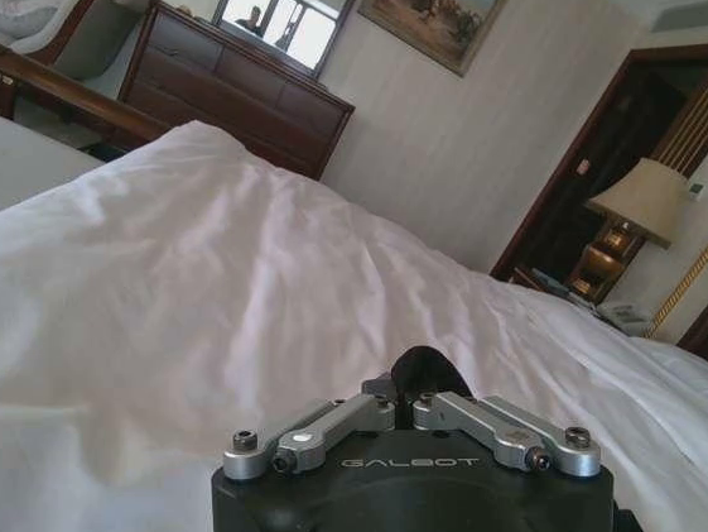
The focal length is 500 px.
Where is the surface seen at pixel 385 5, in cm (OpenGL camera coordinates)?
(19.2, 156.6, -300.1)

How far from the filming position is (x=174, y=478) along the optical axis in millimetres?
297

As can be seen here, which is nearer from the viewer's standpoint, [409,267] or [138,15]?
[409,267]

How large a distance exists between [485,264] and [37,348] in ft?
11.718

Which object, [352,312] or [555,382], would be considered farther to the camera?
[555,382]

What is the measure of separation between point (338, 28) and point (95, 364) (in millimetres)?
3022

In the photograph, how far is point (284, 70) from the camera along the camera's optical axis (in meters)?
2.646

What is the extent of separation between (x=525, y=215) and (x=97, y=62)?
2.841 metres

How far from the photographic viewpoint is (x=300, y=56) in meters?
3.023

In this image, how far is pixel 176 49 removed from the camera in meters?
2.543

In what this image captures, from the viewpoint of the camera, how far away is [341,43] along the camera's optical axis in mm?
3049

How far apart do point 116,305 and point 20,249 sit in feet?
0.272

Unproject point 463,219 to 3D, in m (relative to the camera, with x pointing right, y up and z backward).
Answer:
(0.787, 0.333, -3.548)

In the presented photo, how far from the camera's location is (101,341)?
371mm

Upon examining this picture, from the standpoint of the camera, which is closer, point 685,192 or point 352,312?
point 352,312

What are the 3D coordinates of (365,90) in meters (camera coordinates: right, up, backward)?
(0.074, 1.111, -3.167)

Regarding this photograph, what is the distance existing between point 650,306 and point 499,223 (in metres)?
1.438

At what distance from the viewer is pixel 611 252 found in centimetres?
234.8

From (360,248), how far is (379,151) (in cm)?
242.7

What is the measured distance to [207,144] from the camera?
3.743ft

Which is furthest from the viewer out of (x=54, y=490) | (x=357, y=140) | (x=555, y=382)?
(x=357, y=140)

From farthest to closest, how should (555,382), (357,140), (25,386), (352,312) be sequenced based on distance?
1. (357,140)
2. (555,382)
3. (352,312)
4. (25,386)

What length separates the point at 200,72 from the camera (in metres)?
2.593
